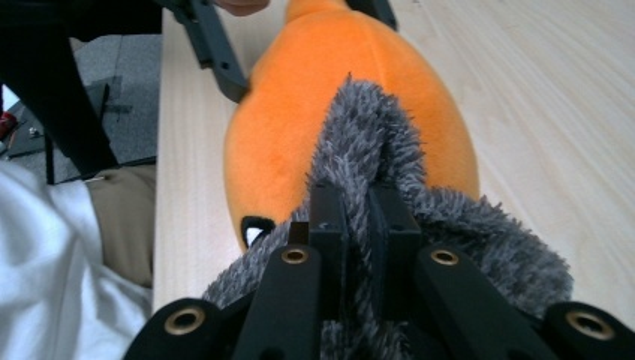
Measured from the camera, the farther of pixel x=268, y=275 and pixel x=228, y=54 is pixel x=228, y=54.
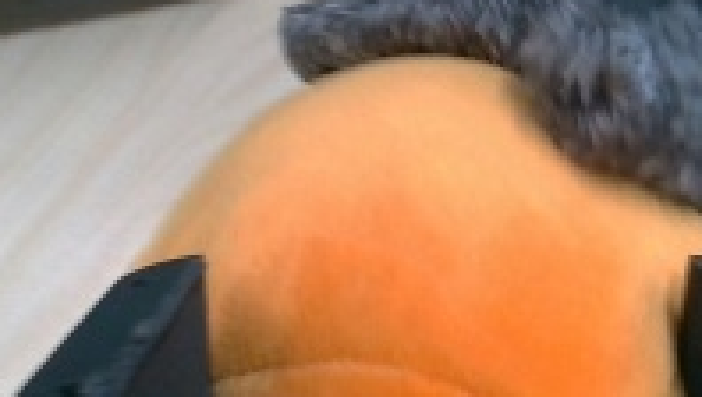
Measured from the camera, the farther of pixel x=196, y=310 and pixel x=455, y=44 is pixel x=455, y=44.
